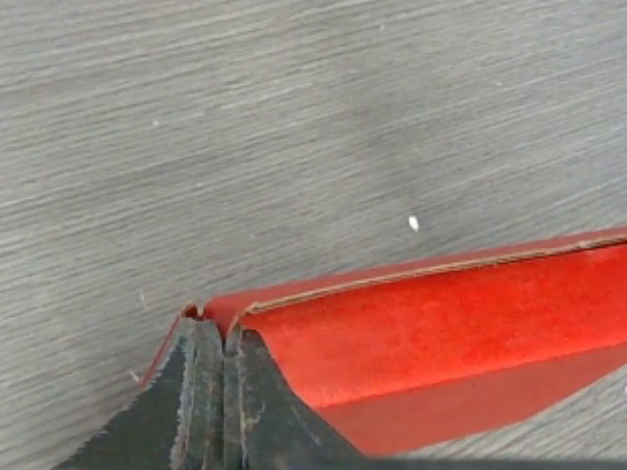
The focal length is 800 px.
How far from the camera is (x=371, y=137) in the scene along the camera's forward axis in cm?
29.4

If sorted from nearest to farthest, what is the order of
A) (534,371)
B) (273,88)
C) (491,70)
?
(534,371)
(273,88)
(491,70)

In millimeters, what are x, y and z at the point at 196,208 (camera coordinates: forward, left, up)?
(254, 38, 8)

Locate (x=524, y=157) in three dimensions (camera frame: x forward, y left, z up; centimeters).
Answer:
(31.9, -8.1, 3.0)

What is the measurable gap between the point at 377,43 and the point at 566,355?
166 mm

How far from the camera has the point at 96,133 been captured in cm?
25.1

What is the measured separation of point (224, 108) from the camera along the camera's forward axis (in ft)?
0.899

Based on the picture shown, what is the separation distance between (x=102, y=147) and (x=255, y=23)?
0.081m

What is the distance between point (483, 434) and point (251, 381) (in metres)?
0.168

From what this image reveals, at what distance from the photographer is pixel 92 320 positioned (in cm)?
22.7

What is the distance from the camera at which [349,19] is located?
1.029 feet

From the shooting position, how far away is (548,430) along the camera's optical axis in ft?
0.894

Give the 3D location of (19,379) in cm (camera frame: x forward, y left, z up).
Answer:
(21.2, 8.1, -4.0)

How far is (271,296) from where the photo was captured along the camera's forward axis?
0.522 feet

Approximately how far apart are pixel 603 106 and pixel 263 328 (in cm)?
24.4

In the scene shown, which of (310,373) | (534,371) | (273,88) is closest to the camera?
(310,373)

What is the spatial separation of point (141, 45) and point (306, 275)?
9.7cm

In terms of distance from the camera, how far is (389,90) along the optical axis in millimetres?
306

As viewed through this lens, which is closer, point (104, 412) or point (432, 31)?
point (104, 412)

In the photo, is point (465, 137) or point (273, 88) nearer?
point (273, 88)

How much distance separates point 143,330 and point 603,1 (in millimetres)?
270

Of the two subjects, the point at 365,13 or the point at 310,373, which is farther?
the point at 365,13

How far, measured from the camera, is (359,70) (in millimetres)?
305
